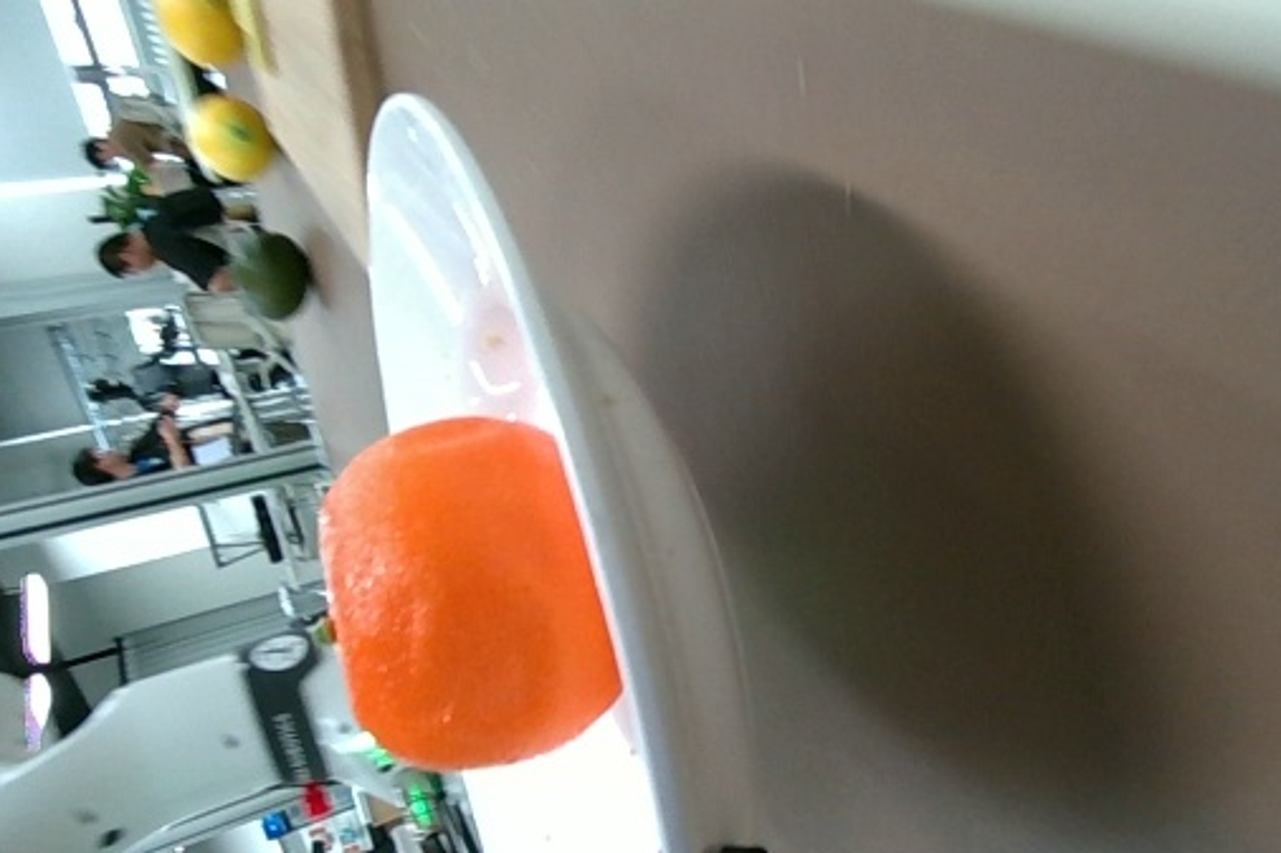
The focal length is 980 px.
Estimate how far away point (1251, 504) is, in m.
0.126
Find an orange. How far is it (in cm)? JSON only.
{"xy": [469, 628], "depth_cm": 16.5}
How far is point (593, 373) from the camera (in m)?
0.141
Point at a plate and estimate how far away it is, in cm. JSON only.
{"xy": [469, 342], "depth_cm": 21.8}
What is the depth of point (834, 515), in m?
0.216
